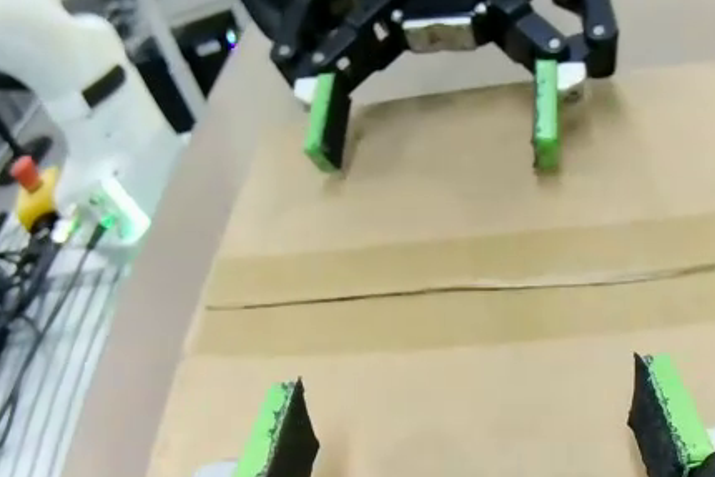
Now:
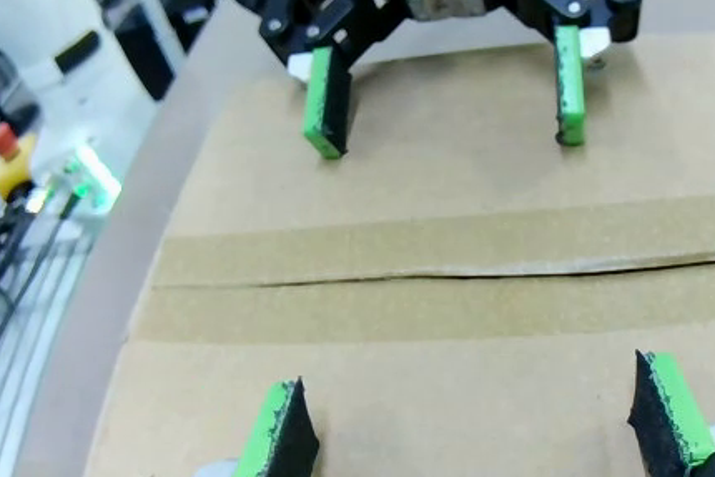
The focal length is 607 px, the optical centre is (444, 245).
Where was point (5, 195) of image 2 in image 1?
[29, 226]
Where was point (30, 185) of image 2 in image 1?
[55, 216]
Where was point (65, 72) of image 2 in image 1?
[92, 106]
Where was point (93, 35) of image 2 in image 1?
[119, 70]
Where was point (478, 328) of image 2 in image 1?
[507, 335]
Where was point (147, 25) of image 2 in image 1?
[160, 58]
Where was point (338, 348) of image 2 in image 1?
[383, 356]
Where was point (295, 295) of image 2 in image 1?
[340, 311]
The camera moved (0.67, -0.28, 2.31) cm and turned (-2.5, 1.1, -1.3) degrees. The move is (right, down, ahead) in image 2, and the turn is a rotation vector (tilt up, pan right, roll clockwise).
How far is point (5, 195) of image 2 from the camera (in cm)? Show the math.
Match in image 1: (29, 226)
Lens distortion: too large to triangulate
Depth ≈ 65.6 cm
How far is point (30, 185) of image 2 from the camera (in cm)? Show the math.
Match in image 1: (55, 216)
Lens distortion: too large to triangulate
Depth ≈ 64.5 cm
